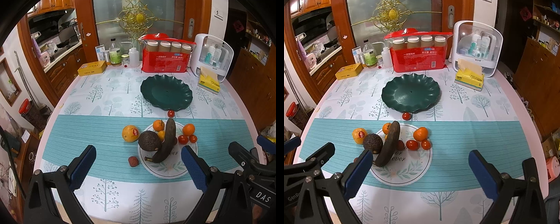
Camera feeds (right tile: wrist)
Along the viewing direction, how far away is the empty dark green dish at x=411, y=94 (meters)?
0.483
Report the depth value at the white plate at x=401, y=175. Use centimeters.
28.4
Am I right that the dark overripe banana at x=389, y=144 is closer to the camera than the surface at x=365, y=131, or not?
yes
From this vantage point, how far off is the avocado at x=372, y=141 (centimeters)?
29.2
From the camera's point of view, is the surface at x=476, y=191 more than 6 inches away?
yes
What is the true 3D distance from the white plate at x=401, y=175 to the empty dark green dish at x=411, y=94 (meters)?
0.315
